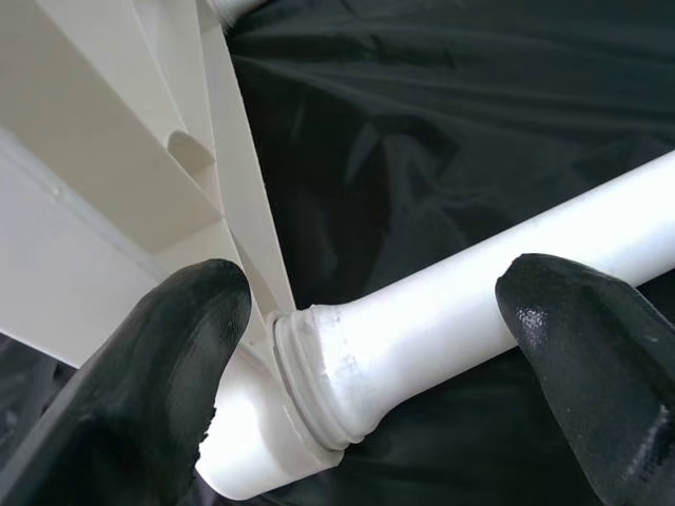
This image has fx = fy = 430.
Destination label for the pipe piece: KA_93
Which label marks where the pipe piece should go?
KA_93
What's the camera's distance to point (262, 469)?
13.2 centimetres.
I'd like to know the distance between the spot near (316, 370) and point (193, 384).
6.1 centimetres.
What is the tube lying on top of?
A shiny black sheet
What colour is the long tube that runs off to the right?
The long tube is white.
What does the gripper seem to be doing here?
It seems to be reaching around a tube, perhaps to grasp or handle it.
